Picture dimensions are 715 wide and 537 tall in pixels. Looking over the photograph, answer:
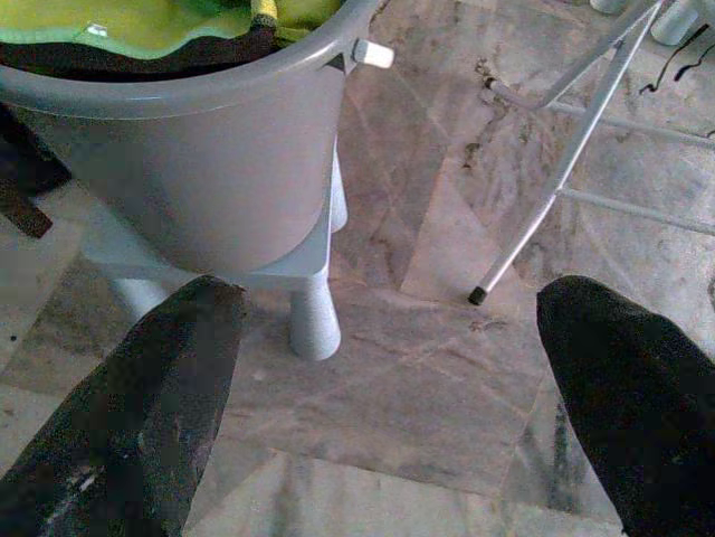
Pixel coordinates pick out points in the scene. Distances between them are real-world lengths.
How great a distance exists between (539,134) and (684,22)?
0.588 m

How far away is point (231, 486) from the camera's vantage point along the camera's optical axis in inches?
27.49

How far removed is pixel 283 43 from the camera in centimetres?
27.9

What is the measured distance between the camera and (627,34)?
0.650 meters

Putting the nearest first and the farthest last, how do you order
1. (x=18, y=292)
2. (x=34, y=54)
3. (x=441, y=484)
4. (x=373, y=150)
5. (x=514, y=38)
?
(x=34, y=54) → (x=441, y=484) → (x=18, y=292) → (x=373, y=150) → (x=514, y=38)

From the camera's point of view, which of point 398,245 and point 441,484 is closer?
point 441,484

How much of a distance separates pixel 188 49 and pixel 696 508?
295mm

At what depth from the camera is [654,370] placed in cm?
6.5

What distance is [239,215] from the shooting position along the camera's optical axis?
15.89 inches

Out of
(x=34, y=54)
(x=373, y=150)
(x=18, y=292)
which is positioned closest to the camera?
(x=34, y=54)

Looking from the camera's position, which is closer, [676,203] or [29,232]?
[29,232]

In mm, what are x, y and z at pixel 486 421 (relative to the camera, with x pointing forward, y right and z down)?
(776, 216, 273)

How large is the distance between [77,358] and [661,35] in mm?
1651

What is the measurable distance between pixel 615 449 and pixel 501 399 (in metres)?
0.777

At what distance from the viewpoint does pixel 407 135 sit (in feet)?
3.428

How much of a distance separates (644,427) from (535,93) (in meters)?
1.244

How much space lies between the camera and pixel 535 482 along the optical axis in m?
0.740

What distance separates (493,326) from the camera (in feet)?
2.798

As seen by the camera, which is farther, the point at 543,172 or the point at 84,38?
the point at 543,172

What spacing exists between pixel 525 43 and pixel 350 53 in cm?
115.2

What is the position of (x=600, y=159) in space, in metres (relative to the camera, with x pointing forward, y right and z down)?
(1.068, 0.570, -0.249)

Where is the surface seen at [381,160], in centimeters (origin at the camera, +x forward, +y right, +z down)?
(100.6, 4.5, -23.1)

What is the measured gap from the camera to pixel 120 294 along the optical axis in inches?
24.60
